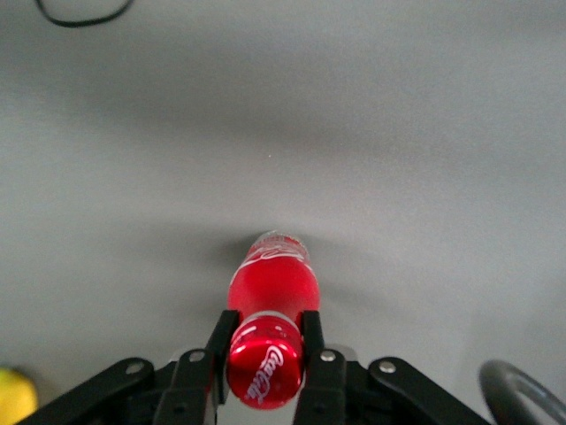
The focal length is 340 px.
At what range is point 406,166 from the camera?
1.017 feet

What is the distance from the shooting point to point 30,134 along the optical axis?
31.1cm

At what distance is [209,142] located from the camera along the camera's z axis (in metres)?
0.31

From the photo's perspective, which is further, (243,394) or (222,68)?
(222,68)

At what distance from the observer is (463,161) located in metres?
0.31

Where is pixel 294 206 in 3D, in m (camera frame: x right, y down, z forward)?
(0.006, -0.006, 0.313)

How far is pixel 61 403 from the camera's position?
8.7cm

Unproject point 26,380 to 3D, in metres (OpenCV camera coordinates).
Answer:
(-0.247, 0.158, 0.320)

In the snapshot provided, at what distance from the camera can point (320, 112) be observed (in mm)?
307

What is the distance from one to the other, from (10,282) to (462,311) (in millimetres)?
429

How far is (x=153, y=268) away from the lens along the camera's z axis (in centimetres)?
31.8

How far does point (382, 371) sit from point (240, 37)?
29.6cm

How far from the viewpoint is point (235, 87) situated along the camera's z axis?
0.31 meters

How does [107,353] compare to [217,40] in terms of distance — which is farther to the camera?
[107,353]

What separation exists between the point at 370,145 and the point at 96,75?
25.6 cm

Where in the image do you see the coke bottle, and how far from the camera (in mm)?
(268, 328), 119 mm

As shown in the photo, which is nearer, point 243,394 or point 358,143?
point 243,394

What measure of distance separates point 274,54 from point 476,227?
0.797ft
